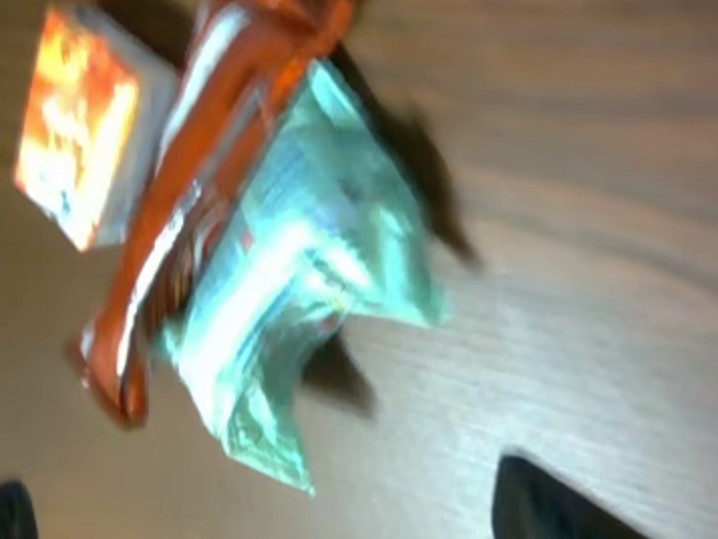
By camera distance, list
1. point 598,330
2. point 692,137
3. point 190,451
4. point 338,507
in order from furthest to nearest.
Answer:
point 190,451 → point 338,507 → point 598,330 → point 692,137

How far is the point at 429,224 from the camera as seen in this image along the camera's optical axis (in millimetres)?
204

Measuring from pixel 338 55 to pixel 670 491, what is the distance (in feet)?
0.513

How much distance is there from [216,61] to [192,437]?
16.2cm

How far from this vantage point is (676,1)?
164 mm

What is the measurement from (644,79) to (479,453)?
0.389 ft

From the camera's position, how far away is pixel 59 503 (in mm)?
340

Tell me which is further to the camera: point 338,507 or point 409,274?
point 338,507

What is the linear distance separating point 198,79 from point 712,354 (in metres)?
0.160

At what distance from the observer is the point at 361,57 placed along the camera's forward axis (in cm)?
19.9

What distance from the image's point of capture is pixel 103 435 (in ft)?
1.001

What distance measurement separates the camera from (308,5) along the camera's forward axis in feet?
0.621

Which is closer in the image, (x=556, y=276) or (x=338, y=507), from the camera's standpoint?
(x=556, y=276)

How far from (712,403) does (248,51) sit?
157 mm

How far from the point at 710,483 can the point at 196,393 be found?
0.146 meters

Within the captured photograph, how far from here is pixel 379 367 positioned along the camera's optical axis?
22.5cm

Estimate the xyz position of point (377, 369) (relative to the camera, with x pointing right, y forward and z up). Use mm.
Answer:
(5, 226, -34)

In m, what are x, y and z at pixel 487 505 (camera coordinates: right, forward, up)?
(0.041, 0.221, -0.077)

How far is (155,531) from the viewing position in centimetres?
30.6

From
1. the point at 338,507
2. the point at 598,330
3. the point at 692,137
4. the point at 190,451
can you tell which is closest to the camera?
the point at 692,137

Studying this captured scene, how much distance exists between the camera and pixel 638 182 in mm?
178

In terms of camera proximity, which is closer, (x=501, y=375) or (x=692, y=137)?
(x=692, y=137)

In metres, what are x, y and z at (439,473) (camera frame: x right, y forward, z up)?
(0.026, 0.226, -0.069)
